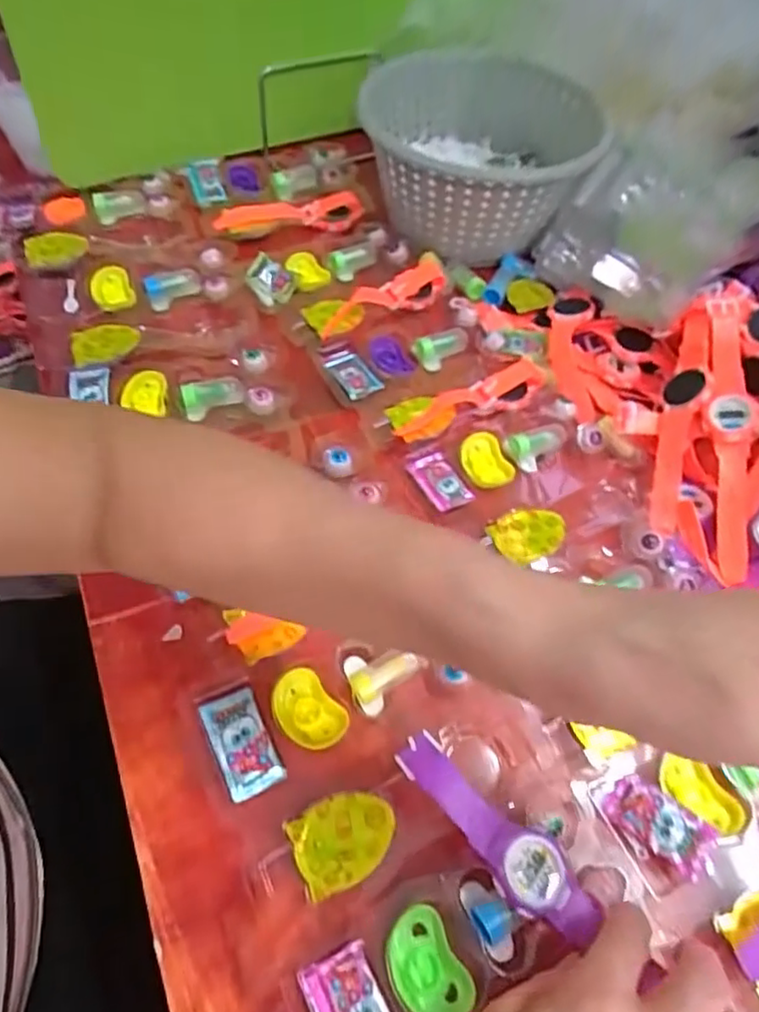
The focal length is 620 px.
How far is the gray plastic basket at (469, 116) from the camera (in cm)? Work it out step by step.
Edges: (364, 131), (609, 133)
Physical size: about 24.3 cm
Size in the image = sqrt((609 - 364)^2 + (133 - 131)^2) = 245 px
Depth = focal length * physical size / size in the image = 620 * 24.3 / 245 = 61.5 cm
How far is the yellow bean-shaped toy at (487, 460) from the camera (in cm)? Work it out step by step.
Edges: (469, 434), (500, 487)
Physical size: about 4.7 cm
Size in the image = sqrt((500 - 469)^2 + (487 - 434)^2) = 61 px
Depth = focal length * physical size / size in the image = 620 * 4.7 / 61 = 47.8 cm
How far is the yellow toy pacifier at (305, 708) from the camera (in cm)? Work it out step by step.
Edges: (278, 678), (335, 745)
Physical size: about 5.0 cm
Size in the image = sqrt((335 - 278)^2 + (745 - 678)^2) = 88 px
Depth = focal length * physical size / size in the image = 620 * 5.0 / 88 = 35.2 cm
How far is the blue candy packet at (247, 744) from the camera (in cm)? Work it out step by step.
Edges: (222, 692), (262, 794)
Physical size: about 6.0 cm
Size in the image = sqrt((262 - 222)^2 + (794 - 692)^2) = 110 px
Depth = focal length * physical size / size in the image = 620 * 6.0 / 110 = 33.8 cm
